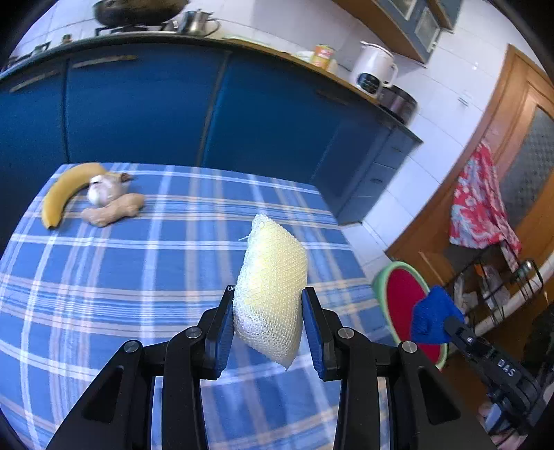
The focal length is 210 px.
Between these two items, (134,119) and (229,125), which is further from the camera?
(229,125)

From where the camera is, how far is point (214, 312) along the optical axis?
92mm

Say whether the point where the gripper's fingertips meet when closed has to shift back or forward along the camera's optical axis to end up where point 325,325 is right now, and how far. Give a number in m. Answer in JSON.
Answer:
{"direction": "back", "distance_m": 0.047}

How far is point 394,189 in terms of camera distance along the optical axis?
1.269m

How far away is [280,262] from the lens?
125 mm

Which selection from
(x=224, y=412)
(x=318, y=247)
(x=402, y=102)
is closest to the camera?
(x=224, y=412)

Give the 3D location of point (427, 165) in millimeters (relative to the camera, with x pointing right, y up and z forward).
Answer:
(980, 446, 1031)

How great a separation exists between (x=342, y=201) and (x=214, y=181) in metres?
0.955

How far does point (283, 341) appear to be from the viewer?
101 mm

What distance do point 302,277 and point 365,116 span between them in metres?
0.846

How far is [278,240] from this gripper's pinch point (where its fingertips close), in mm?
33

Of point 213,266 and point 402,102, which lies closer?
point 213,266

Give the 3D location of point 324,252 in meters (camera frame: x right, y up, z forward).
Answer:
(0.079, -0.024, 0.315)

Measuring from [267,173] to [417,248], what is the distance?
113.0 cm

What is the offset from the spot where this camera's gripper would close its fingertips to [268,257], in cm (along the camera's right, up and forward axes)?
(-0.2, 2.3, -0.7)

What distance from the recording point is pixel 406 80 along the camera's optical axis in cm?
94.2

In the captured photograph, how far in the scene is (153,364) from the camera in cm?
6.2

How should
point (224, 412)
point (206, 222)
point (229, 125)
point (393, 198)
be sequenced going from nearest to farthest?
point (224, 412) → point (206, 222) → point (229, 125) → point (393, 198)

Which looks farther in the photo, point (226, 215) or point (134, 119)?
point (134, 119)

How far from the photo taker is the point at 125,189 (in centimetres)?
25.9

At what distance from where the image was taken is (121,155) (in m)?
0.409

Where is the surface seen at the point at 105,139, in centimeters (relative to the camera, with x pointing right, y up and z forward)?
(-39.5, 23.1, 35.3)

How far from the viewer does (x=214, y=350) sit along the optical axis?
69mm

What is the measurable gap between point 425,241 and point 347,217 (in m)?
0.565

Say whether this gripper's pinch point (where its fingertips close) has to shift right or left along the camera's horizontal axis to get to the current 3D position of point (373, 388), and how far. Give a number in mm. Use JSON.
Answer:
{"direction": "right", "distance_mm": 31}

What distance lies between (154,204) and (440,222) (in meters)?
1.426
